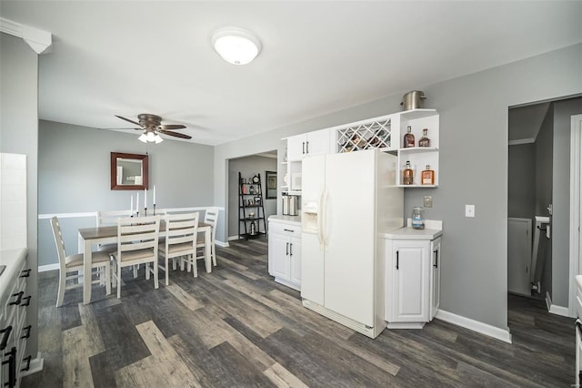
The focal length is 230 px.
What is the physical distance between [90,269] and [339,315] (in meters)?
2.95

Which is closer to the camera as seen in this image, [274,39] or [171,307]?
[274,39]

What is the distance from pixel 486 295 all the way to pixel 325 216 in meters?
1.70

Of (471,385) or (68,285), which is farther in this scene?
(68,285)

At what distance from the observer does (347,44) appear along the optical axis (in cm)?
184

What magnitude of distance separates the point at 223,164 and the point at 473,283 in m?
5.18

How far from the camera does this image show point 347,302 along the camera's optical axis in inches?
89.7

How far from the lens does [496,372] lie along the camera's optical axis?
1.70 meters

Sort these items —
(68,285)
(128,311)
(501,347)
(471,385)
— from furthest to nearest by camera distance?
1. (68,285)
2. (128,311)
3. (501,347)
4. (471,385)

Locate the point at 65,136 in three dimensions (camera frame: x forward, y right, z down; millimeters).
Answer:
(4000, -3950, -1013)

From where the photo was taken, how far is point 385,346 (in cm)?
199

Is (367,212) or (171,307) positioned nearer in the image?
(367,212)

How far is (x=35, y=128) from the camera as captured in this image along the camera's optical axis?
1.70 m

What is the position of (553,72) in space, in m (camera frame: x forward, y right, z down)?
(1.91, 2.20, -1.02)

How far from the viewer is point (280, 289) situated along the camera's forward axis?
3168 millimetres

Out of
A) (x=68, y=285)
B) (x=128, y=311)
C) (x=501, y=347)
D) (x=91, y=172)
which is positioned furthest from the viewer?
(x=91, y=172)

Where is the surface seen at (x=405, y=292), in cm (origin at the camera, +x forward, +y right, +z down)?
(221, 111, 96)

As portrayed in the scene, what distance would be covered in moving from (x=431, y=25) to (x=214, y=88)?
7.12 feet

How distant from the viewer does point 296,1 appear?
1.43 meters

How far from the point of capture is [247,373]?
1.69m

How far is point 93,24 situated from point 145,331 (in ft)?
8.50

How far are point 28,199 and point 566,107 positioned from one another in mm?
5004

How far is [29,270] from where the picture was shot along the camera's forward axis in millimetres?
1620
